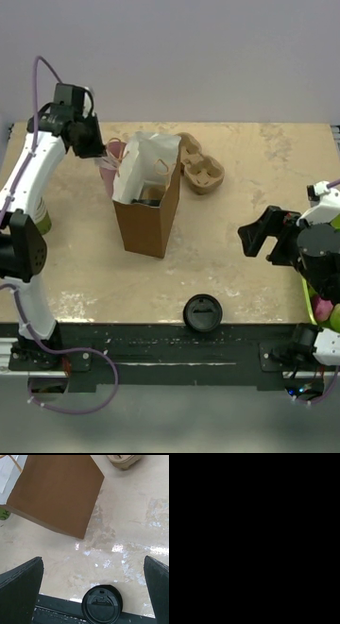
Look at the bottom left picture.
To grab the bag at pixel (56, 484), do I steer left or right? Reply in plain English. For alignment with the bag at pixel (56, 484), the direction of travel is left.
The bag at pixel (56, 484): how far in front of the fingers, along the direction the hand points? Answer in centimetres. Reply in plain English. The forward offset of the bag at pixel (56, 484) from the gripper's fingertips along the gripper's axis is 24.5 centimetres.
